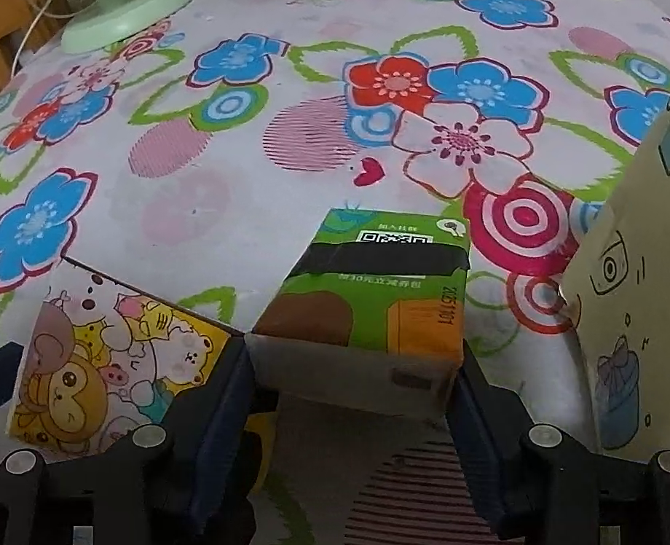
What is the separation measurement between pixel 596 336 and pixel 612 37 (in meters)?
0.282

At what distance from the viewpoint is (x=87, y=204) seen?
223 mm

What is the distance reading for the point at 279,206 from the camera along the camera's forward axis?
19.8 cm

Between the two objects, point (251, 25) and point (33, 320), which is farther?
point (251, 25)

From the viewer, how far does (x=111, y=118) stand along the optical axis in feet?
0.904

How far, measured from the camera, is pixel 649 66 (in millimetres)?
233

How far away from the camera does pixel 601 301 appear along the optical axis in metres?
0.109

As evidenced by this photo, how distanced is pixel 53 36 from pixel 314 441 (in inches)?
24.01

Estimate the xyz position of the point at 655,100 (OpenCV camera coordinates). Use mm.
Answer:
(199, -102, 211)

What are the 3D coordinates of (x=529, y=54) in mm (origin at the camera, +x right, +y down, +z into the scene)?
(128, -141, 250)

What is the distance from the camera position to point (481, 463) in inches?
3.09

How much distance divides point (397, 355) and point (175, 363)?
6.4cm

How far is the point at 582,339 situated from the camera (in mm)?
123

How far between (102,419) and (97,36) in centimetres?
42.0

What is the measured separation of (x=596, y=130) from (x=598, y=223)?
5.01 inches

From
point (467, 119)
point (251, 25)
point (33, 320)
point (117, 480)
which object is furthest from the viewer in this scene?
point (251, 25)

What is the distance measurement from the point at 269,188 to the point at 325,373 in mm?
121

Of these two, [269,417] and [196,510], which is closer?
[196,510]

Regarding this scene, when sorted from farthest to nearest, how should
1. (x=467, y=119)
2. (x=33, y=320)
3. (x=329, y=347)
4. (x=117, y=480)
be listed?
(x=467, y=119)
(x=33, y=320)
(x=329, y=347)
(x=117, y=480)

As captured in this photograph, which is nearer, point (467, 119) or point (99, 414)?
point (99, 414)

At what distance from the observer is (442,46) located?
0.266 m

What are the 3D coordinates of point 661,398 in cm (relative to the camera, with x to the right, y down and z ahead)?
(7.0, 2.9, 7.6)

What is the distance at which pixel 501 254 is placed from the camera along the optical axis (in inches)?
6.57
